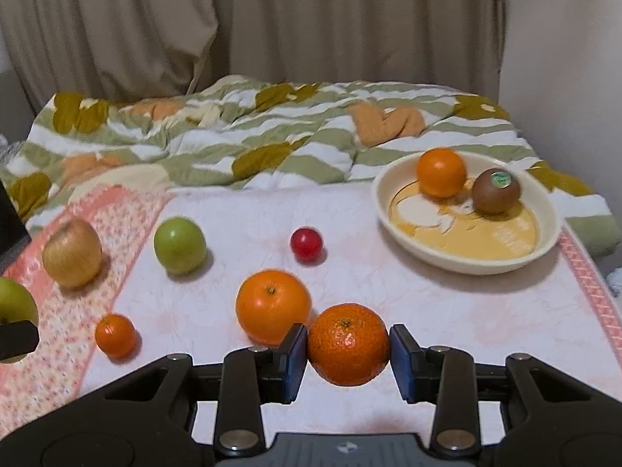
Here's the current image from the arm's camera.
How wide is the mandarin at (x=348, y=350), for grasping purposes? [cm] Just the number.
2.8
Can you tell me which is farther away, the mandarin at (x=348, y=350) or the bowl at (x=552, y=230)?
bowl
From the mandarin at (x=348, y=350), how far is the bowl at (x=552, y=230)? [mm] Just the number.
300
